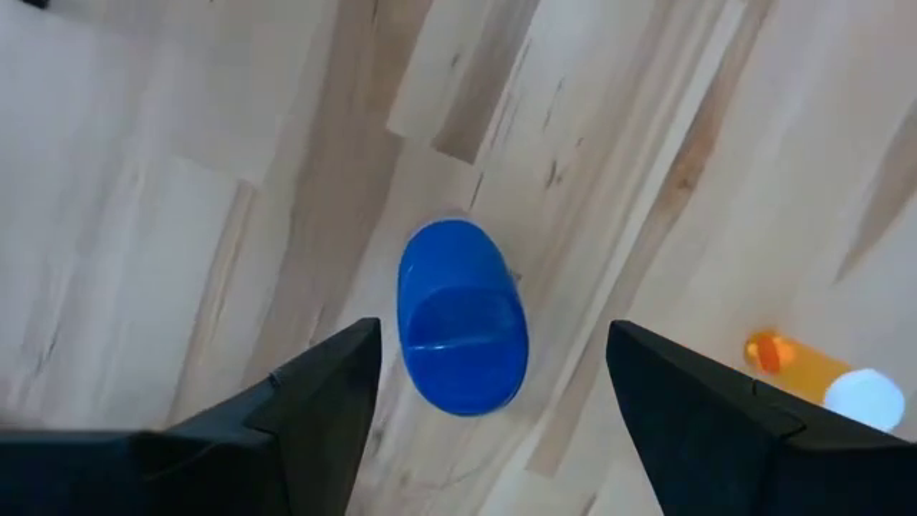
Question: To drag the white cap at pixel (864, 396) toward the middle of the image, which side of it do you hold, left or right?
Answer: left

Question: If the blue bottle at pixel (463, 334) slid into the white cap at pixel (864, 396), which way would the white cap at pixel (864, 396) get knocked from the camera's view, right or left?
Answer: right

